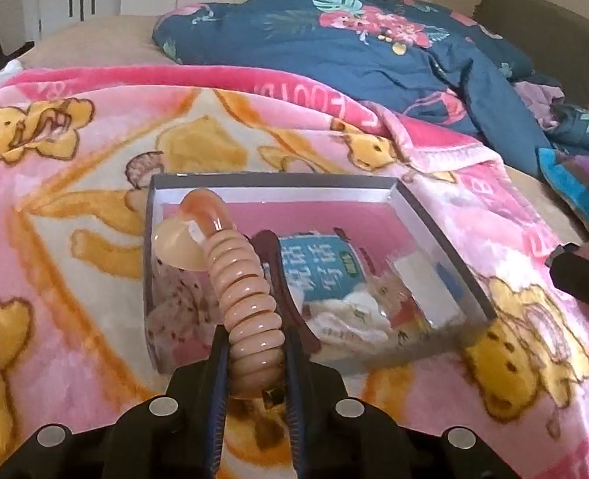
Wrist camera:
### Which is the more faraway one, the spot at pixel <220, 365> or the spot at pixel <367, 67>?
the spot at pixel <367, 67>

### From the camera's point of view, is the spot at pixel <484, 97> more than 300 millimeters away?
yes

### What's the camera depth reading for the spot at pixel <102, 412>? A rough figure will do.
204 millimeters

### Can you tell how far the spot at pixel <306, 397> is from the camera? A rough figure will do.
83 millimeters

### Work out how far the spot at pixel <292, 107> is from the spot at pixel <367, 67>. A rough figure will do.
168 millimeters

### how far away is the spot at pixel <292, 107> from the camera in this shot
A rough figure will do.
569 millimeters

